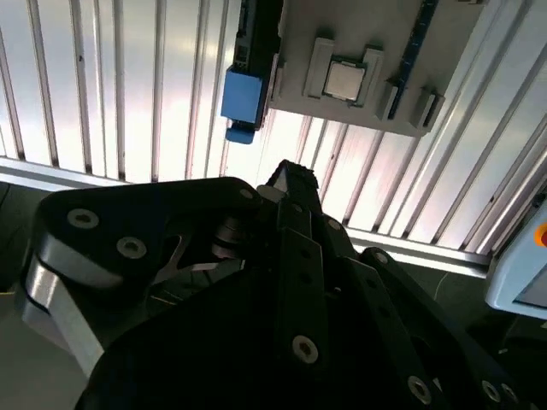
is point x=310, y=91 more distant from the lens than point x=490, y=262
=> Nope
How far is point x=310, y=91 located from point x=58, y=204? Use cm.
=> About 29.0 cm
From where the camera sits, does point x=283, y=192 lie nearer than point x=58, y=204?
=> Nope
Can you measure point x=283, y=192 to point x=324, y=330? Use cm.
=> About 7.6 cm
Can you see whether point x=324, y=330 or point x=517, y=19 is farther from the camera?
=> Point x=517, y=19
